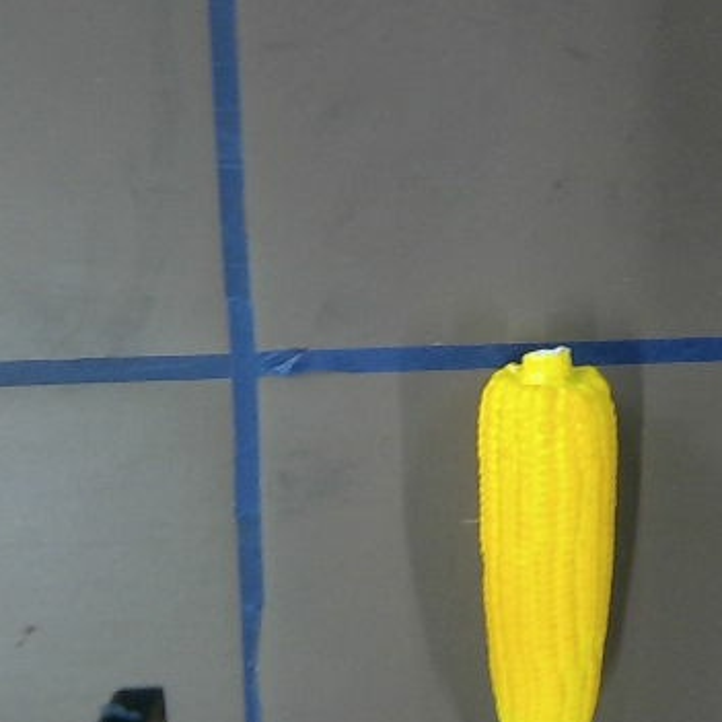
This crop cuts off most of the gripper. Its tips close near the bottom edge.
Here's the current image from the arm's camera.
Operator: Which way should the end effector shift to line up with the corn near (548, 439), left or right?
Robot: right
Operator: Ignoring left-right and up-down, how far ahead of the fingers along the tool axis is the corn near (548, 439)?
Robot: 17.6 cm
